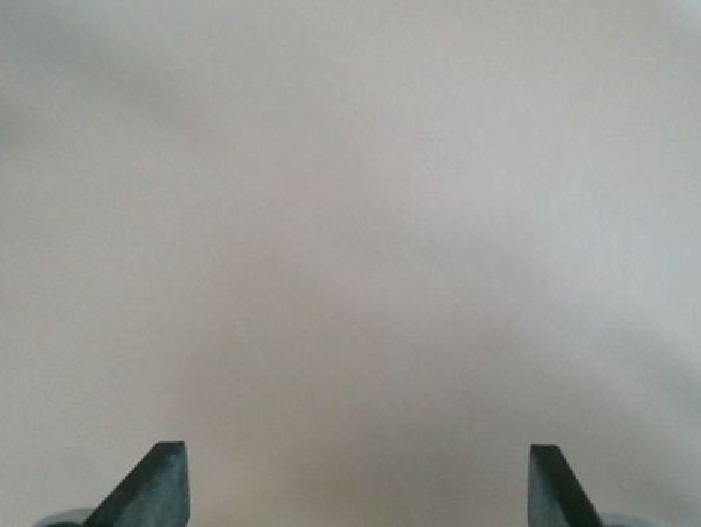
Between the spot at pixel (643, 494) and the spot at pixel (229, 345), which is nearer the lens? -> spot at pixel (229, 345)
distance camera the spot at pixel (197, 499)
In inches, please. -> 20.1
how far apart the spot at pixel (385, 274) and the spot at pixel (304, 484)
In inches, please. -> 8.1
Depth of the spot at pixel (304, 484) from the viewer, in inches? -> 20.3
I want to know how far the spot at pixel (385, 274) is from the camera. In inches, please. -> 17.9
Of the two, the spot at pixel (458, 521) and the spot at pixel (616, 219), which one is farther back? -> spot at pixel (458, 521)
